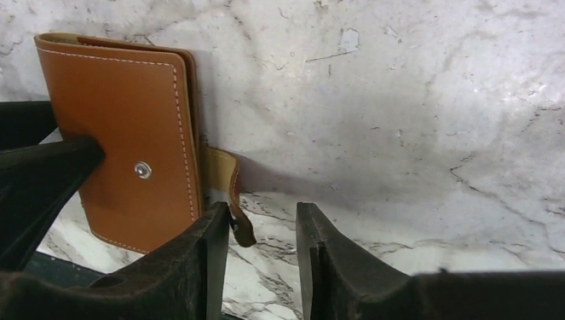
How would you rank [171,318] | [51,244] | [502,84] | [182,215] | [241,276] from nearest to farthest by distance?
[171,318] → [502,84] → [182,215] → [241,276] → [51,244]

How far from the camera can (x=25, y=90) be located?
192mm

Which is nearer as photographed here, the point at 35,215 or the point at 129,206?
the point at 35,215

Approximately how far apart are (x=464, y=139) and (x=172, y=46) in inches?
4.57

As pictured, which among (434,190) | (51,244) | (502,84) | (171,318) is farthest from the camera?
(51,244)

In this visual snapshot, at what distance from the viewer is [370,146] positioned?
0.140 metres

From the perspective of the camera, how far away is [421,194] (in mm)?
142

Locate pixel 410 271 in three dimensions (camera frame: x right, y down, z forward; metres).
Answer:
(0.056, 0.049, 0.161)

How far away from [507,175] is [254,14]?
0.105 meters

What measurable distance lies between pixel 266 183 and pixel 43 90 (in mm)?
126

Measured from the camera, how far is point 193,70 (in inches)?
5.84

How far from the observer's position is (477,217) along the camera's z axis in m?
0.138

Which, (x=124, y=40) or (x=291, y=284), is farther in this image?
(x=291, y=284)

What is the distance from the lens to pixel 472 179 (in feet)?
0.434

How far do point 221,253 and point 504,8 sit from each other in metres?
0.117

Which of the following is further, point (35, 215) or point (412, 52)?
point (35, 215)

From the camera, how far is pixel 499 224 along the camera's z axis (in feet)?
0.447

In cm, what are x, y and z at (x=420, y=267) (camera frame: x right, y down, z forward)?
(5.9, 4.6, 15.8)

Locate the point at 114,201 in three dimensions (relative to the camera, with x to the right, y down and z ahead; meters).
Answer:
(-0.084, 0.021, 0.184)

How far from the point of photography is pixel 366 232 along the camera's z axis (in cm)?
15.9

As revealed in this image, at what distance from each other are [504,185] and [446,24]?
0.196 feet

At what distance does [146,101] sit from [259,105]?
46 millimetres

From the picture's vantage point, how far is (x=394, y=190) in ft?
0.476
